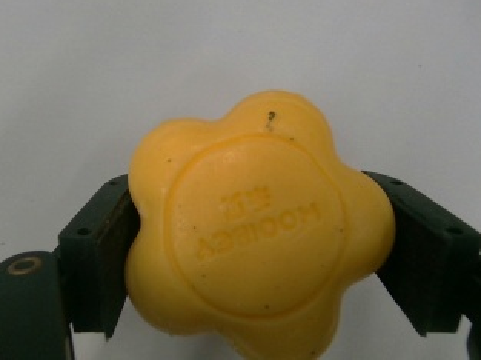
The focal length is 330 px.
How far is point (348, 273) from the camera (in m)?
0.068
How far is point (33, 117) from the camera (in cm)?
12.9
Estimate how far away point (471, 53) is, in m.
0.127
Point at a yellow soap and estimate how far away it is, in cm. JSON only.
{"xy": [268, 228], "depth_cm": 6.5}
